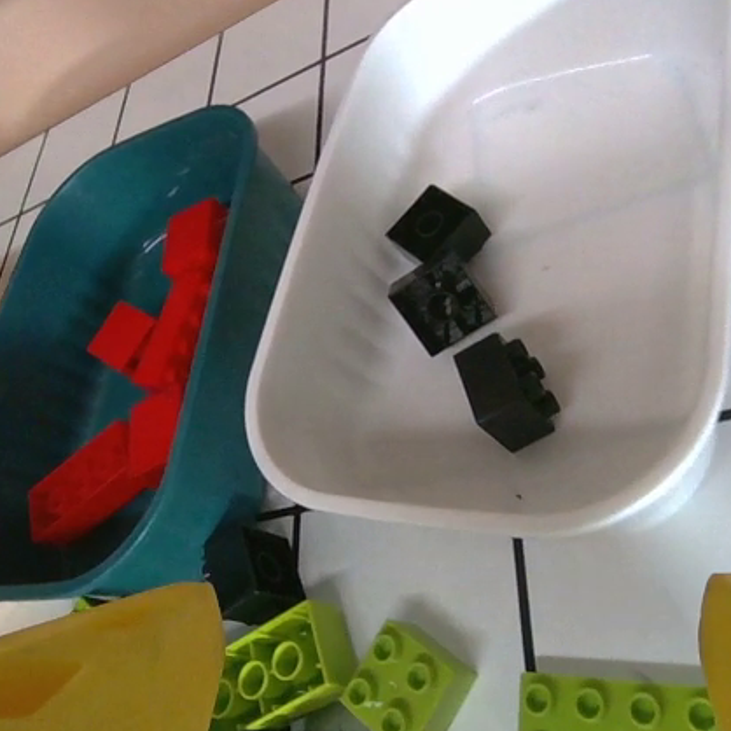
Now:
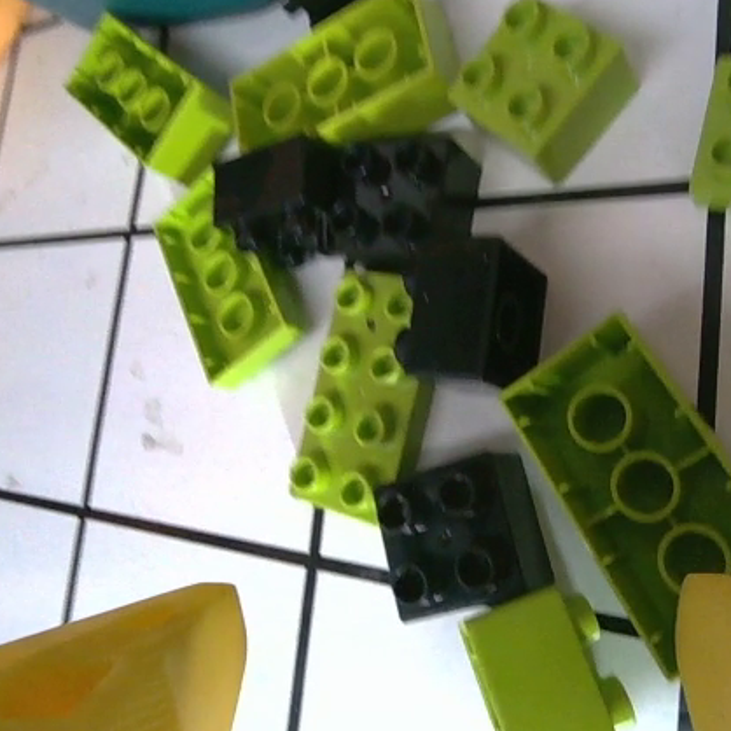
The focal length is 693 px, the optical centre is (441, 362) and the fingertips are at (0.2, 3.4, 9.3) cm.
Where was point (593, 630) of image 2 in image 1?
out of view
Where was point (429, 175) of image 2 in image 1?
out of view
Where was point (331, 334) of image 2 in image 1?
out of view
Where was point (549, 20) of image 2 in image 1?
[403, 647]
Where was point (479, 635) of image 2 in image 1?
out of view
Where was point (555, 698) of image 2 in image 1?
out of view
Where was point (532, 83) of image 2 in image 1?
[396, 703]
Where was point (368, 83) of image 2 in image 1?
[283, 682]
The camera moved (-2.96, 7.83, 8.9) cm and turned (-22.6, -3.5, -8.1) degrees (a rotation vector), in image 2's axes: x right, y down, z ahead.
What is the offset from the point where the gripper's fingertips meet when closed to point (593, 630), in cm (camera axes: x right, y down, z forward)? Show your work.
Same point in image 1: out of view, so can't triangulate
Depth by eye ≈ 13.5 cm
Right of the camera = (x − centre x) × depth ÷ focal length = (593 − 441) × 13.5 ÷ 693 = 3.0 cm
Down from the camera = (y − centre y) × depth ÷ focal length = (630 − 362) × 13.5 ÷ 693 = 5.2 cm
Offset = (right, down, depth) − fingertips = (3.0, 5.2, 13.5) − (0.2, 3.4, 9.3) = (2.8, 1.8, 4.2) cm
Between the fingers? no
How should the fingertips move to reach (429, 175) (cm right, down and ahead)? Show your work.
Same point in image 1: out of view, so can't triangulate
Depth by eye ≈ 16.9 cm
Right of the camera = (x − centre x) × depth ÷ focal length = (429 − 441) × 16.9 ÷ 693 = -0.3 cm
Down from the camera = (y − centre y) × depth ÷ focal length = (175 − 362) × 16.9 ÷ 693 = -4.6 cm
Offset = (right, down, depth) − fingertips = (-0.3, -4.6, 16.9) − (0.2, 3.4, 9.3) = (-0.5, -8.0, 7.6) cm
Between the fingers? no
